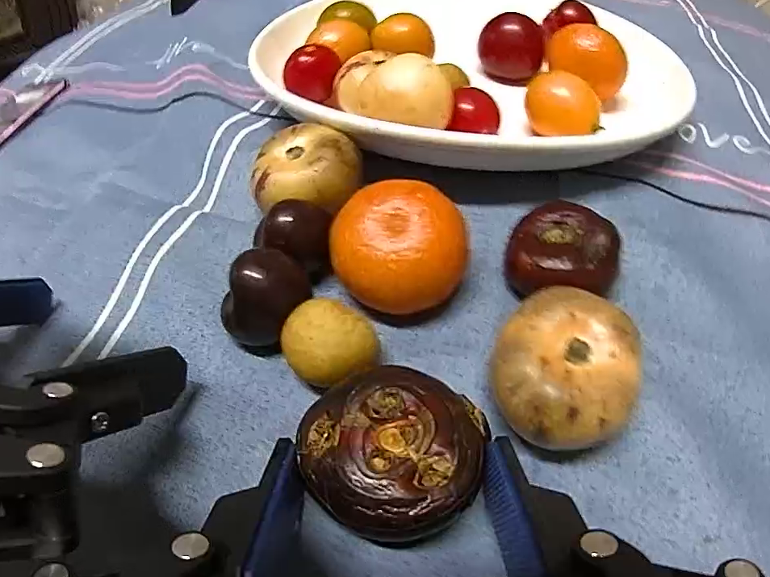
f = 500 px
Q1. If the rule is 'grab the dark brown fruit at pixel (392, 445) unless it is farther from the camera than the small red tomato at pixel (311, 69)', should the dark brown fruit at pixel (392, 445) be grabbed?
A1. Yes

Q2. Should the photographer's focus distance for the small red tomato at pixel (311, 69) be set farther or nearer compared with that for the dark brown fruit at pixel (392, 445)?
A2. Farther

